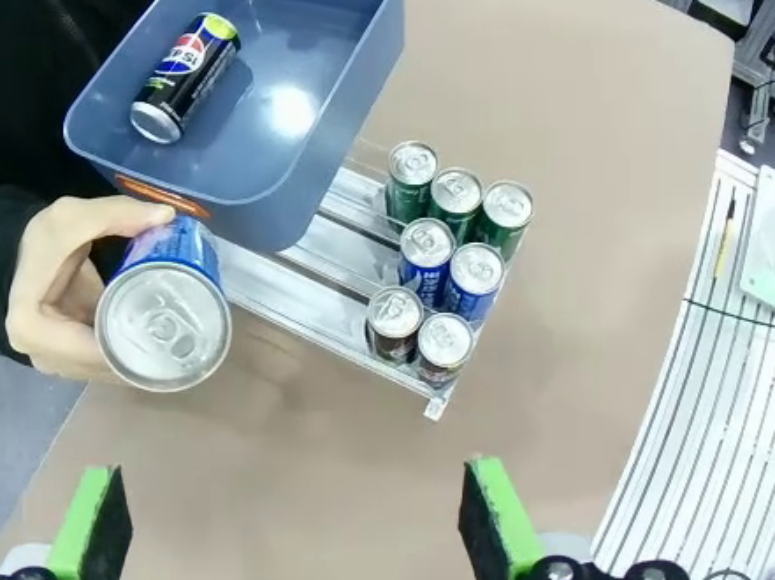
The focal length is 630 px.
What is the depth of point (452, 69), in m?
0.828
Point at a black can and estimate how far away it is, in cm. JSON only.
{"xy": [201, 53], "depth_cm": 51.6}
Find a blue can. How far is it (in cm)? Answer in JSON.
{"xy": [427, 238], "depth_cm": 59.0}
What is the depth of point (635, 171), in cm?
74.3
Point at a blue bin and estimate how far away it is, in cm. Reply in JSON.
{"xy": [255, 159], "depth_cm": 52.7}
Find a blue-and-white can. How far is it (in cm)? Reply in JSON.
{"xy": [475, 282], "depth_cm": 56.7}
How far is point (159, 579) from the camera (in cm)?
63.4
